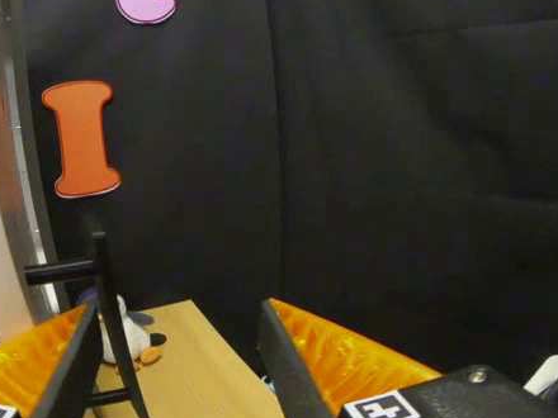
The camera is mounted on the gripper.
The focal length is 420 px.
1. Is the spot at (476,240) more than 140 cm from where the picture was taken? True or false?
False.
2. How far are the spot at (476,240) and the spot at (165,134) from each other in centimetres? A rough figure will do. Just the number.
80
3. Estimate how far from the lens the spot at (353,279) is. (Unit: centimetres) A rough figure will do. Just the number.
114
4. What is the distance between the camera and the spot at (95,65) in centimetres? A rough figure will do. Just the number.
87
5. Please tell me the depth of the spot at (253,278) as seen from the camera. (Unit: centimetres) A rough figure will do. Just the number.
128
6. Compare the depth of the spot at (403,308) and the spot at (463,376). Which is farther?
spot at (403,308)
